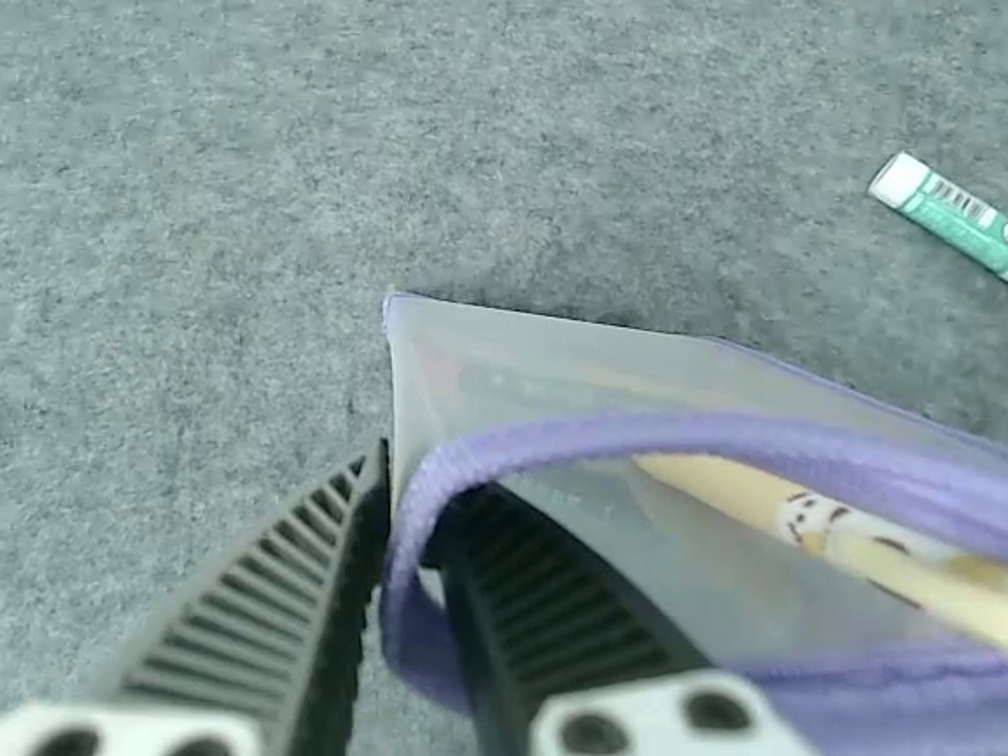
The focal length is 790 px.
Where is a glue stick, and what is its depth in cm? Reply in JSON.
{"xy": [905, 186], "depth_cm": 32.2}
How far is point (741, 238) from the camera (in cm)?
32.5
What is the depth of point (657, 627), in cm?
8.8
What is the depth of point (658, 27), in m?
0.357
